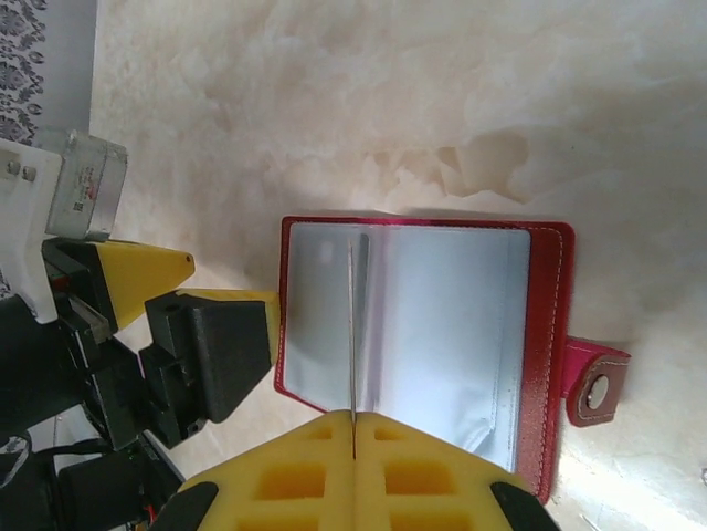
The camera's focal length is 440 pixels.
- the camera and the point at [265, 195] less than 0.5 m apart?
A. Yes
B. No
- A
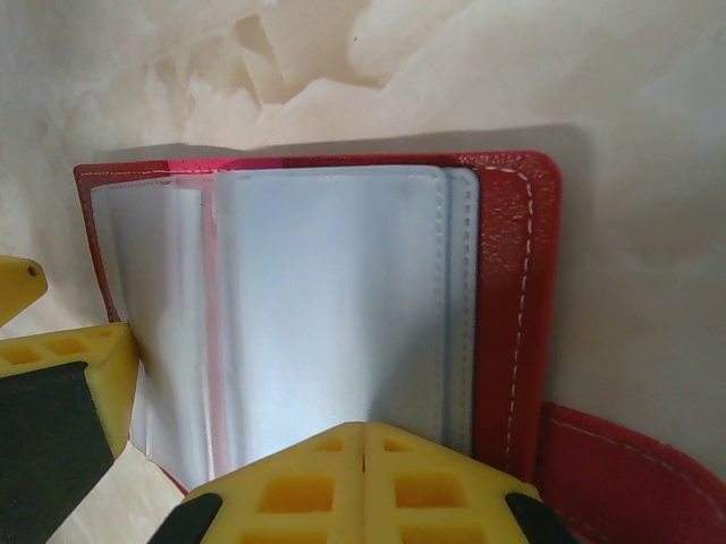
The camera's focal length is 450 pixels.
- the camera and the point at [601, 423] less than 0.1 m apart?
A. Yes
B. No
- A
